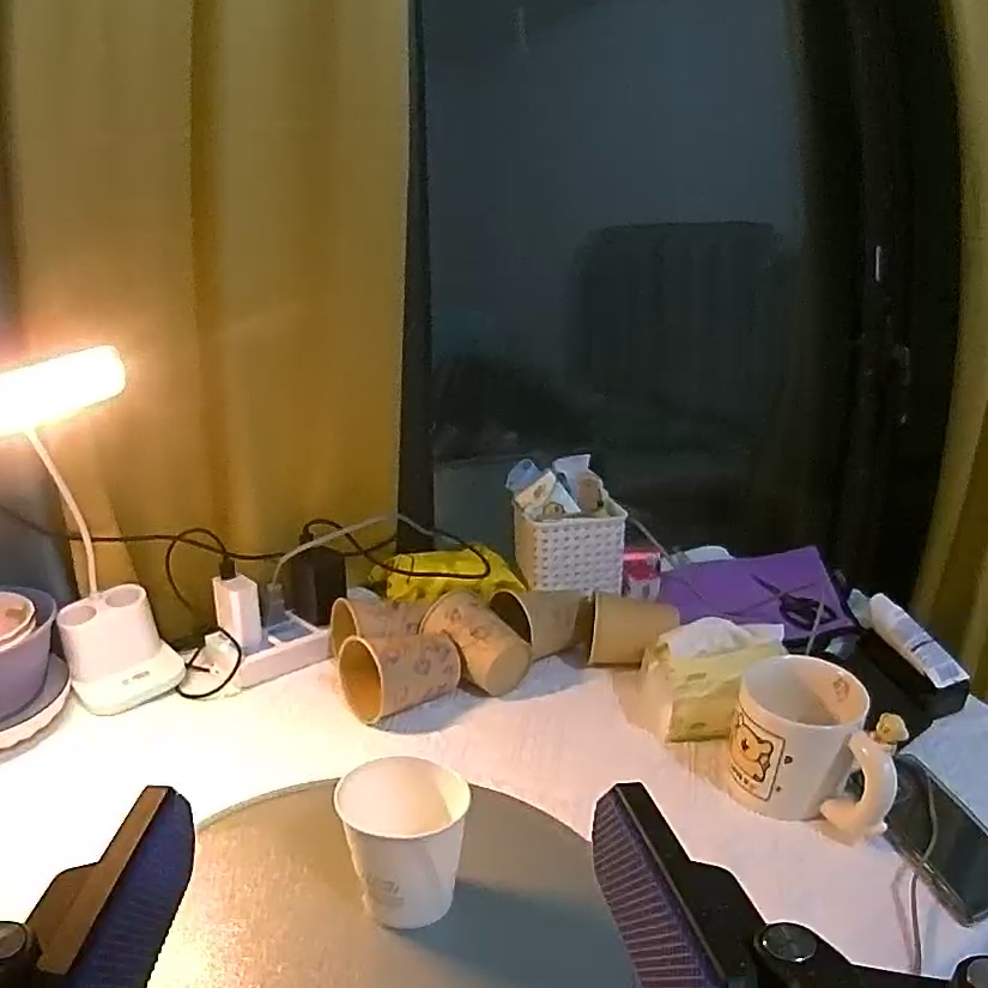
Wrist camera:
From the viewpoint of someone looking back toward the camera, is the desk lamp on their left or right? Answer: right
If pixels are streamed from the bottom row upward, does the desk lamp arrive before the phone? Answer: no
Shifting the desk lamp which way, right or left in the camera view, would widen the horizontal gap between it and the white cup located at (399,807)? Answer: left
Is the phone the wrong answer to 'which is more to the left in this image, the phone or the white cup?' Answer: yes
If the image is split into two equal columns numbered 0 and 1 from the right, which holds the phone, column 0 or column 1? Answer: column 0
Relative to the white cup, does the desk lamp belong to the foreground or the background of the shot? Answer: the background
